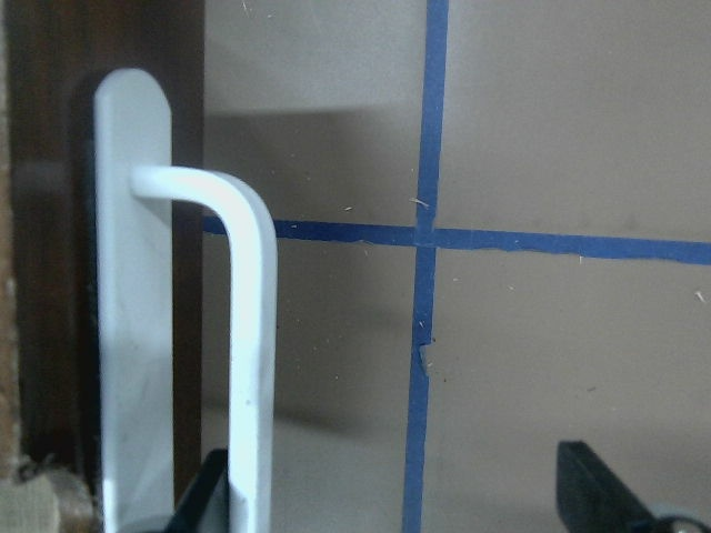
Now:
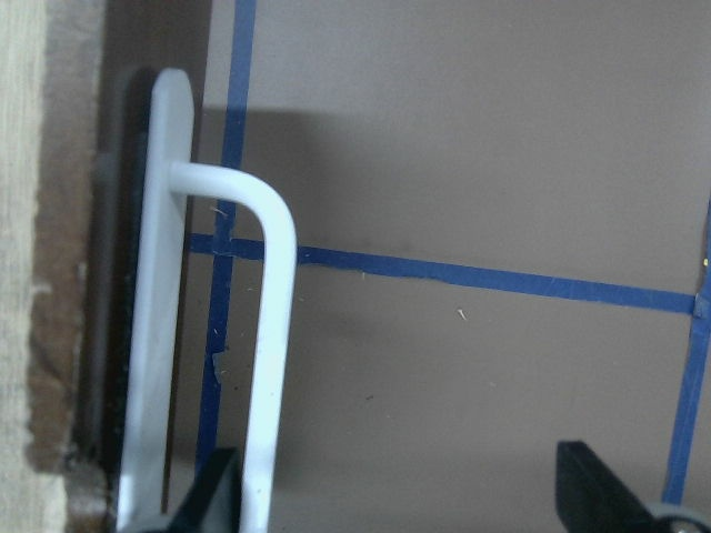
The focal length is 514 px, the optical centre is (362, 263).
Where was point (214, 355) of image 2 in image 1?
[421, 348]
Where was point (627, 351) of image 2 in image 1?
out of view
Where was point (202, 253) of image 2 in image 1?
[404, 246]
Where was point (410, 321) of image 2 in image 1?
[637, 307]
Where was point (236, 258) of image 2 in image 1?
[439, 248]
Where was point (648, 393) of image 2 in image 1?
out of view
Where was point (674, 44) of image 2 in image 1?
out of view
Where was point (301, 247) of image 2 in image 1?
[509, 232]
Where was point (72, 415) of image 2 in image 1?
moved
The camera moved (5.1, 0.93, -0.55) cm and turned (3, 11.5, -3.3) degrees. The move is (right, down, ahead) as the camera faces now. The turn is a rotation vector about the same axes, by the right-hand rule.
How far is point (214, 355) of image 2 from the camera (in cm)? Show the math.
Same point in image 1: (421, 348)
Lens distortion: small
Without the rotation = (421, 348) rotated by (-3, -11.5, 3.3) degrees = (312, 376)
Parallax in x = 312 - 214 = 98 px
Pixels from centre = 312 - 362 = -50 px
Depth = (focal length · move right - pixels from centre · move ahead) / parallax = (514 · 5.1 - (-50) · (-0.55)) / 98 = (2621.4 - 27.5) / 98 = 2593.9 / 98 = 26.5 cm
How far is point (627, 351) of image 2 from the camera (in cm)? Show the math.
Same point in image 1: out of view, so can't triangulate
Estimated depth ≈ 25.6 cm
